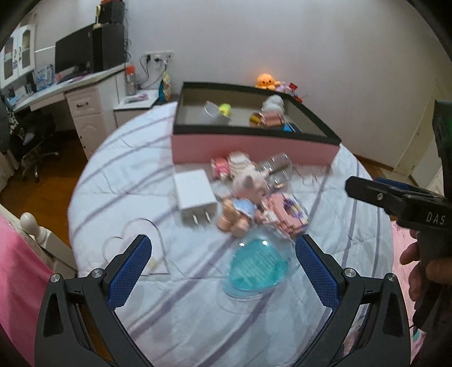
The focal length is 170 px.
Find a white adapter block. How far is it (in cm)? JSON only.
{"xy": [197, 200], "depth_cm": 17.2}
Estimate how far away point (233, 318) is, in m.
0.112
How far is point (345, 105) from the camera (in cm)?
132.8
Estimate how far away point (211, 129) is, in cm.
20.9
